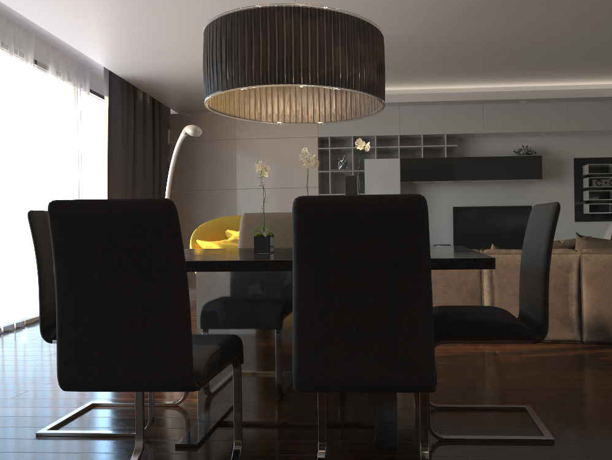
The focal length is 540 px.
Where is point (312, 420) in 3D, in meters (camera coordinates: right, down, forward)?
(0.03, 0.84, 2.41)

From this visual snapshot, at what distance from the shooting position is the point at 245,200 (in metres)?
7.69

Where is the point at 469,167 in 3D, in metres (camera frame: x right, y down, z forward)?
(2.22, -0.85, 7.16)

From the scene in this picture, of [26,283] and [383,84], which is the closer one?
[383,84]

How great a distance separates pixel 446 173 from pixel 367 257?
6.05 metres

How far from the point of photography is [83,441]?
237 centimetres

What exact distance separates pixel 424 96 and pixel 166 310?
20.1 ft

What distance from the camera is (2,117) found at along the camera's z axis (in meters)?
4.97

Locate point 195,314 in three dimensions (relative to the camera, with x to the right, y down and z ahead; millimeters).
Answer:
(-1101, 846, 5616)

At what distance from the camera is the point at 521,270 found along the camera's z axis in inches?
94.4

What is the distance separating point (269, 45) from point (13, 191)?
3.81 m

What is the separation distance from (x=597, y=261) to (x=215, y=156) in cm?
549

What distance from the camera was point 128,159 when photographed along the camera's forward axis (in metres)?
6.67

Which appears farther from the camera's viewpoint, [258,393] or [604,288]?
[604,288]

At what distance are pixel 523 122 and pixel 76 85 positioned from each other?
17.9ft

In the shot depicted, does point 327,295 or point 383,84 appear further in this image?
point 383,84

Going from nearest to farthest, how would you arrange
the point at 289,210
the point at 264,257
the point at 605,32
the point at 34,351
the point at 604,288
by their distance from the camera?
the point at 264,257 < the point at 604,288 < the point at 34,351 < the point at 605,32 < the point at 289,210

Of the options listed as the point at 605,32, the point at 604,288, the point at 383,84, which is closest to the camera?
the point at 383,84

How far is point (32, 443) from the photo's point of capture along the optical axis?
239 centimetres

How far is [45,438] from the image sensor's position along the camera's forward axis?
244cm

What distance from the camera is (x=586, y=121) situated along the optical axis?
688cm

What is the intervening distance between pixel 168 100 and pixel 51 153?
194 cm

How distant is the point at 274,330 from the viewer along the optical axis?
2.44 metres
